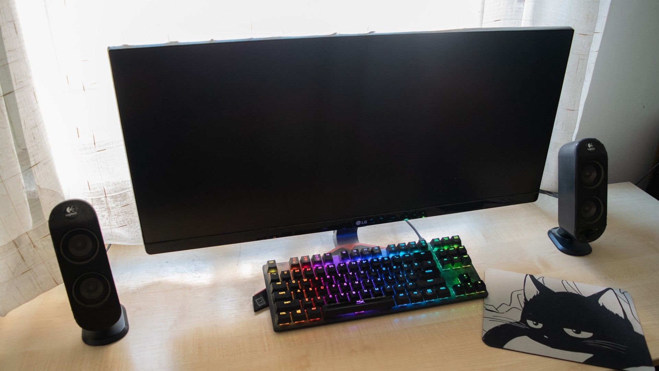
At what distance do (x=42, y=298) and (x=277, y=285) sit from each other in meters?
0.45

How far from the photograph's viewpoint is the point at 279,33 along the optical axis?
0.91 meters

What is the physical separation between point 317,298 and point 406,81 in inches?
15.7

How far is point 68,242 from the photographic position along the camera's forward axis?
2.25ft

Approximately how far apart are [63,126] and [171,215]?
30 cm

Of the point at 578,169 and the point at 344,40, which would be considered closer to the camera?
the point at 344,40

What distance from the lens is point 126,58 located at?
653 mm

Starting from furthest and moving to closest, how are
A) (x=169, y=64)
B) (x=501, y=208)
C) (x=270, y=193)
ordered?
(x=501, y=208)
(x=270, y=193)
(x=169, y=64)

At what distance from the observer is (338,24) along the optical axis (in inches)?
36.8

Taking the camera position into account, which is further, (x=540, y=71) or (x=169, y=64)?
(x=540, y=71)

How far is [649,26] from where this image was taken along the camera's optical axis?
1.17 m

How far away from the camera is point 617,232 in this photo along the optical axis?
1.03 m

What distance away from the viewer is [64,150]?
0.89 metres

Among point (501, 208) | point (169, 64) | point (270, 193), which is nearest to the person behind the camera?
point (169, 64)

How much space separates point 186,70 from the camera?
676 mm

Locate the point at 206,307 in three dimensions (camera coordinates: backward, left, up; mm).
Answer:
(-810, 218, -218)

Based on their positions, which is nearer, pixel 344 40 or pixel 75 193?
pixel 344 40

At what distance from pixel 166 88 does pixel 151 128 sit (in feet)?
0.22

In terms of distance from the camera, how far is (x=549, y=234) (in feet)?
3.30

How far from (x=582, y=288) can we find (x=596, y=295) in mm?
25

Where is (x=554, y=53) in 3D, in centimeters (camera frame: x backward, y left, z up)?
(-82, -40, 24)

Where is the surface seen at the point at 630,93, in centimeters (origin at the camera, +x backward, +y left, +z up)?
(-125, -82, 25)

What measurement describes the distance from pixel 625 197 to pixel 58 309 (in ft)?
4.31
